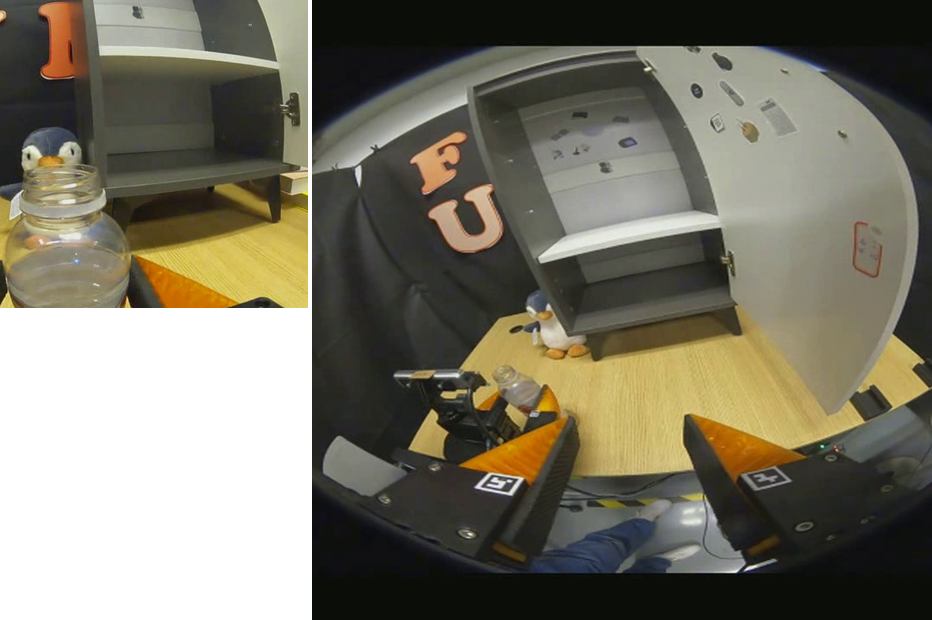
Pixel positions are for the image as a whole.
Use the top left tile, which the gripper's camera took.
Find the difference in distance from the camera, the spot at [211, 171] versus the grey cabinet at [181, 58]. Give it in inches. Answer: Roughly 2.6 in.
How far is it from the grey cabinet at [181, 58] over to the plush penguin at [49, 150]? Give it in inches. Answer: Roughly 9.9 in.
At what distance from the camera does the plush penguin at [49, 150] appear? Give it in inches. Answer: Roughly 13.9 in.
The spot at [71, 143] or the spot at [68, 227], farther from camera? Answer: The spot at [71, 143].
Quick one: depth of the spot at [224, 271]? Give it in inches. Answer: Roughly 13.0 in.
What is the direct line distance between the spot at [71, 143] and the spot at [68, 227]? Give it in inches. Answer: Roughly 11.6 in.
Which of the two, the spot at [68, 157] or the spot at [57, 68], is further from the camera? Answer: The spot at [57, 68].
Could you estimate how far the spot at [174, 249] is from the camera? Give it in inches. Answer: Roughly 15.9 in.
